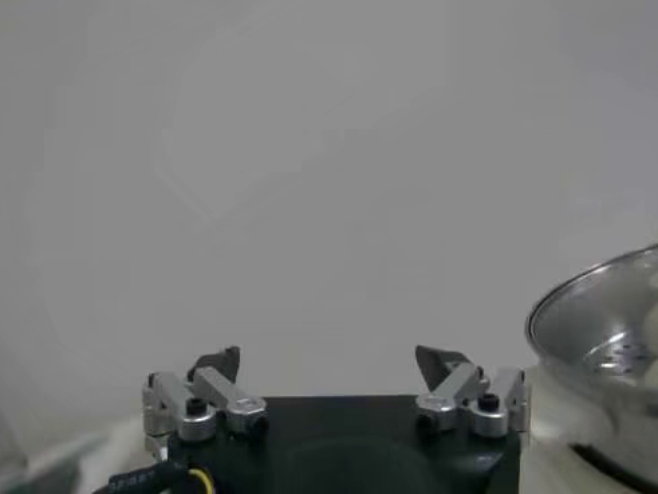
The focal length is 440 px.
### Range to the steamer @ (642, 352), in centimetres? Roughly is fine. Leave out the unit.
39

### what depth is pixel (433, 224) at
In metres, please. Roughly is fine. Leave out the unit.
0.61

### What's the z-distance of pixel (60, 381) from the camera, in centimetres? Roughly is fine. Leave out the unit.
63

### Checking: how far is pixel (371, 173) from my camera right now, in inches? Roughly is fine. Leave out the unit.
24

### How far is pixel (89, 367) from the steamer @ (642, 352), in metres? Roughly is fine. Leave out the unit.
0.67

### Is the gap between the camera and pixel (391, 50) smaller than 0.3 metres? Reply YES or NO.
NO

